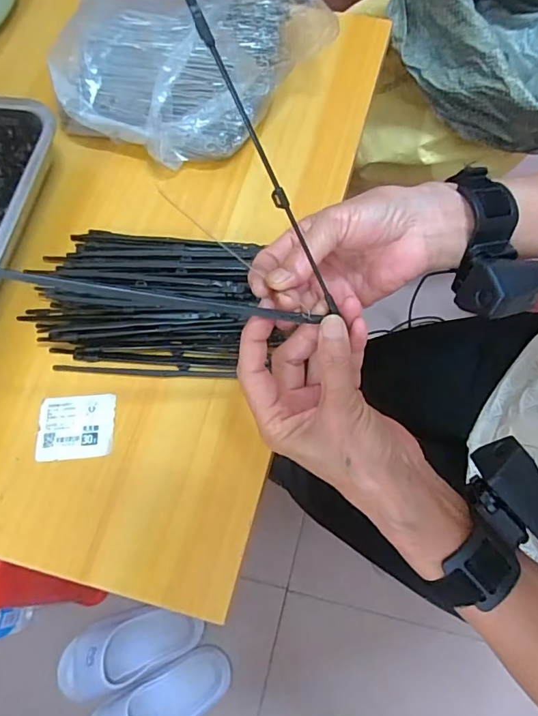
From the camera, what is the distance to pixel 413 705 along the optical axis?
28.51 inches

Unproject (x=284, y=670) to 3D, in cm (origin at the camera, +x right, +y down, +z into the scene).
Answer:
(3.3, 49.1, 75.0)

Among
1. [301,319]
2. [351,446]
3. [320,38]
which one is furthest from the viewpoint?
[320,38]

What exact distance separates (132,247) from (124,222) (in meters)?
0.039

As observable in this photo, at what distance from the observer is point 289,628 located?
2.527ft

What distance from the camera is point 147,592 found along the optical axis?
340mm

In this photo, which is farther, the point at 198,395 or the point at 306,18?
the point at 306,18

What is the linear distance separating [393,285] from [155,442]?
216 mm

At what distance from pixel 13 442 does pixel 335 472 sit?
0.271m

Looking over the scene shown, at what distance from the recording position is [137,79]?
1.494 feet

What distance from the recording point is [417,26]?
0.553 meters

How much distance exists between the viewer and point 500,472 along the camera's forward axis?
252 mm

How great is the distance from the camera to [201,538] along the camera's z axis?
1.136 feet

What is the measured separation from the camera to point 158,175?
0.458 m

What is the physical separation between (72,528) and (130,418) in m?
0.086

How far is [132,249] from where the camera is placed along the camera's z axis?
42.0 cm

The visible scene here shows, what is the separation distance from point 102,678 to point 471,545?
72.7 centimetres

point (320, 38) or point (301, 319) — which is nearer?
point (301, 319)

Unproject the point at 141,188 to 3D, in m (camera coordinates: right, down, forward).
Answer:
(-0.113, -0.160, 0.454)

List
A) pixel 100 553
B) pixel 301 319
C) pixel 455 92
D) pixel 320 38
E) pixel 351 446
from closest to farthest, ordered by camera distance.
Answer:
pixel 351 446 → pixel 301 319 → pixel 100 553 → pixel 320 38 → pixel 455 92

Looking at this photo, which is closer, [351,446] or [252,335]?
[351,446]

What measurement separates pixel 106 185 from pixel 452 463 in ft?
1.456

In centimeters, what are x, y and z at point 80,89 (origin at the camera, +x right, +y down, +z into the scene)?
(-16.4, -24.2, 44.1)
